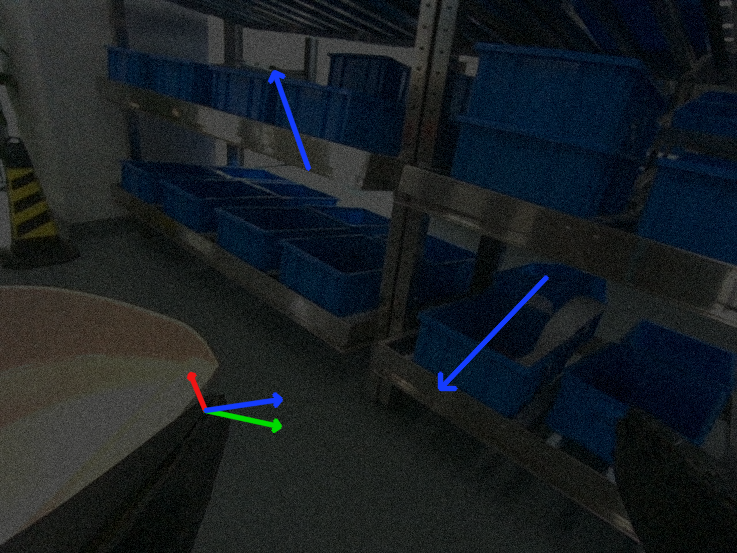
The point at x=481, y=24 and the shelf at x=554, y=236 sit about 33 in from each other.
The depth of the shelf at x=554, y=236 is 39 in.
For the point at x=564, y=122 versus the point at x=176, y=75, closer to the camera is the point at x=564, y=122.
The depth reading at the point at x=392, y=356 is 56 in.
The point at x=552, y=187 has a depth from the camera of 40 in.
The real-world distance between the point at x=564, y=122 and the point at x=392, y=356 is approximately 32 in.
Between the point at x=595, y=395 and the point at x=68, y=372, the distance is 43 in.
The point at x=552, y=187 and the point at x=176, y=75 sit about 65 in from each other.
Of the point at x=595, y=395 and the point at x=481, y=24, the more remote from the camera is the point at x=481, y=24.
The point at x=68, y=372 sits 12 in from the camera.
